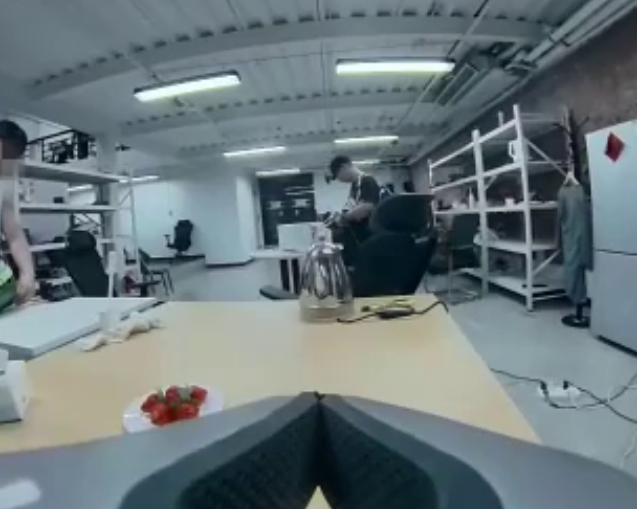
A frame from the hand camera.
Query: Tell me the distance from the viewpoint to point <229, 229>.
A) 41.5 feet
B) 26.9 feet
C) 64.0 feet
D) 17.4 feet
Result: D
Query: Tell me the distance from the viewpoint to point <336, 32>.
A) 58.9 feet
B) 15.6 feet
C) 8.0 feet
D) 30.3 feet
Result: C
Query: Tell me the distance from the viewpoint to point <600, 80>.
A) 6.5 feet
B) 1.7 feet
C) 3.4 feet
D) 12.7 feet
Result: A
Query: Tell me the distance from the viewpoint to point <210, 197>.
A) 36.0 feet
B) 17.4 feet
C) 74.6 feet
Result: B
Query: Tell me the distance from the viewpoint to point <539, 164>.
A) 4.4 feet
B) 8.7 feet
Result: B
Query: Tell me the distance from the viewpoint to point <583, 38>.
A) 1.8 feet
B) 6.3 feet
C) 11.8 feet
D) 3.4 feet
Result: B
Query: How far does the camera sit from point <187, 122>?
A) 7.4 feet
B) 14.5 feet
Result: B
